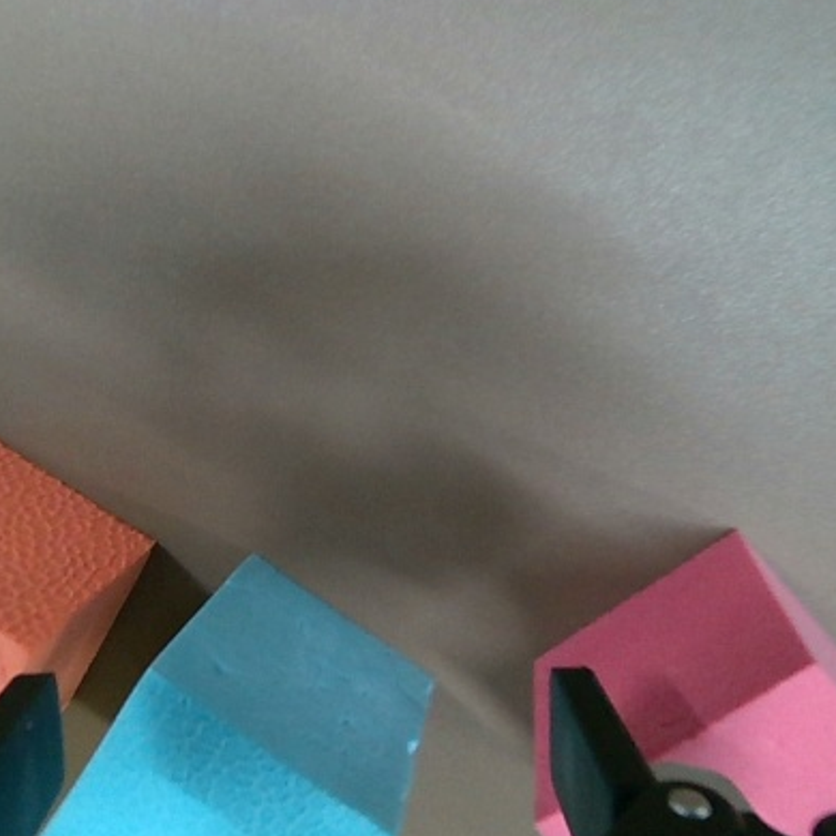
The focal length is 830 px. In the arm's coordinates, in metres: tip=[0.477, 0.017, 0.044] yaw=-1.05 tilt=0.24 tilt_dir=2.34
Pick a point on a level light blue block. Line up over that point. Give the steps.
Level light blue block: at (254, 768)
Going straight down, the gripper lands at: (361, 579)
Offset right in the image ≈ -0.007 m
Offset up in the image ≈ -0.013 m
Image right, in the arm's axes = (cos(yaw), sin(yaw)) = (cos(-1.05), sin(-1.05)) = (0.498, -0.867)
Image up, in the arm's axes = (-sin(yaw), cos(yaw)) = (0.867, 0.498)
Move = offset right · image right + offset up · image up = -0.007 · (0.498, -0.867) + (-0.013) · (0.867, 0.498) = (-0.015, 0.000) m
New position = tip + move = (0.477, 0.017) + (-0.015, 0.000) = (0.462, 0.017) m
Length of the move = √((-0.015)² + 0.000²) = 0.015 m
Lined up already (within 0.02 m)? 0.015 < 0.02, so yes
